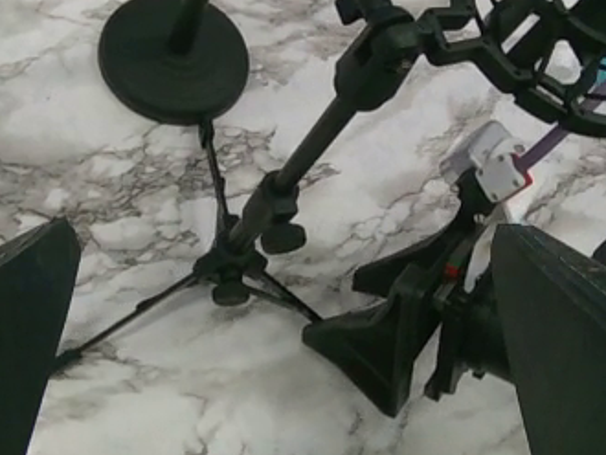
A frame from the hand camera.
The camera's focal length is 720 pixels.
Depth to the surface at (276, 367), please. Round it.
About 48 cm.
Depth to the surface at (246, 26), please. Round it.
About 56 cm.
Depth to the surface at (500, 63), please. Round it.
About 27 cm.
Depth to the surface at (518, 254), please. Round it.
About 13 cm.
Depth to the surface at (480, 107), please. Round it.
About 61 cm.
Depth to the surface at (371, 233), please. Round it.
About 53 cm.
